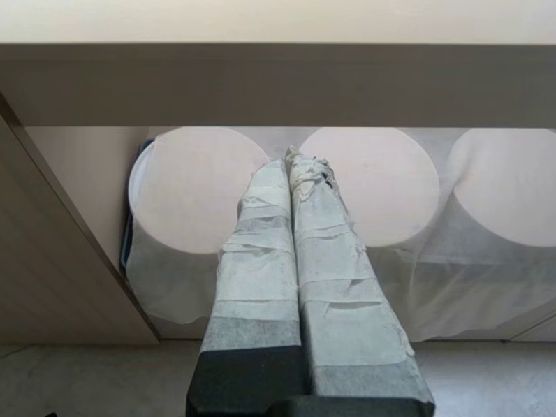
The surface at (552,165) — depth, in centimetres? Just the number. 77.6
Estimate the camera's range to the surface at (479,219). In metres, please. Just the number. 0.724
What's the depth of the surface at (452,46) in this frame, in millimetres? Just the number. 310
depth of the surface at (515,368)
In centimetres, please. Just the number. 108.0
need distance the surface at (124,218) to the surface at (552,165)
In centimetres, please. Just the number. 72.1
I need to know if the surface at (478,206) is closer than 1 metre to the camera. Yes.
